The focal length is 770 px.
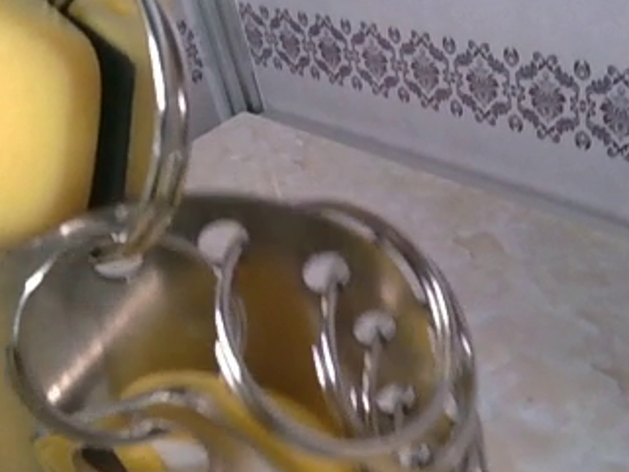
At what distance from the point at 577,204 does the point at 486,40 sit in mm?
144

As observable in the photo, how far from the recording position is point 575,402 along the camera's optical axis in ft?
1.405

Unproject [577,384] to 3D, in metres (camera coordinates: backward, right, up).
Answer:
(-0.438, 0.151, -0.086)

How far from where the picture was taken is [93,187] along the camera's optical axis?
62 mm

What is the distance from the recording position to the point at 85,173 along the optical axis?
0.061m

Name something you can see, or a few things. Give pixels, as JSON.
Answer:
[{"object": "keyring", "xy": [159, 134]}]

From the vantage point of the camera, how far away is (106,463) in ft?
0.208

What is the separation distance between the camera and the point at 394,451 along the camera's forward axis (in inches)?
2.58

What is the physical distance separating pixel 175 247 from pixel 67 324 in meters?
0.010

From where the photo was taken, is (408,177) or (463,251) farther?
(408,177)

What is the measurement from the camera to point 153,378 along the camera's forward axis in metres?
0.063

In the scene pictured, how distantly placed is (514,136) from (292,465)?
0.581 meters

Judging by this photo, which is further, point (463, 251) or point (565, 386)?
point (463, 251)

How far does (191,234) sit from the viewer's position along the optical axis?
0.207ft

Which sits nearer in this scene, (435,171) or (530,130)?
(530,130)

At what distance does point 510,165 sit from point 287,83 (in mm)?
284

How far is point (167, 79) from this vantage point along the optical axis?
0.062 metres

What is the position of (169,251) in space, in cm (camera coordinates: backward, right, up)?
(-6.3, -1.2, -0.1)
